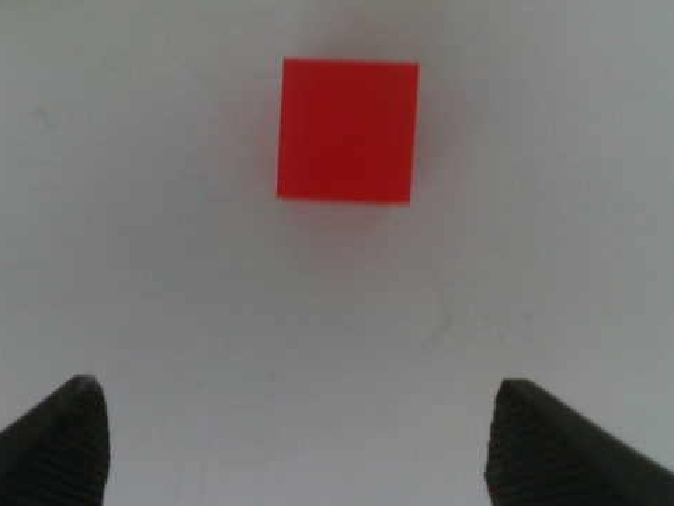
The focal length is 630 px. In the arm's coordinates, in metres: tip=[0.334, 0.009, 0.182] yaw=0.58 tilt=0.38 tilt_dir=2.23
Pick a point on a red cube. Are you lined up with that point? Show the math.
Red cube: at (350, 99)
Where the gripper would land: (289, 338)
Offset right in the image ≈ 0.021 m
Offset up in the image ≈ 0.091 m
Image right, in the arm's axes = (cos(yaw), sin(yaw)) = (cos(0.58), sin(0.58)) = (0.836, 0.548)
Image up, in the arm's axes = (-sin(yaw), cos(yaw)) = (-0.548, 0.836)
Move = offset right * image right + offset up * image up = 0.021 * (0.836, 0.548) + 0.091 * (-0.548, 0.836) = (-0.032, 0.088) m
Target = tip + move = (0.334, 0.009) + (-0.032, 0.088) = (0.302, 0.097) m
Length of the move = sqrt((-0.032)^2 + 0.088^2) = 0.094 m
Lined up (within 0.02 m)? 0.094 >= 0.02, so no
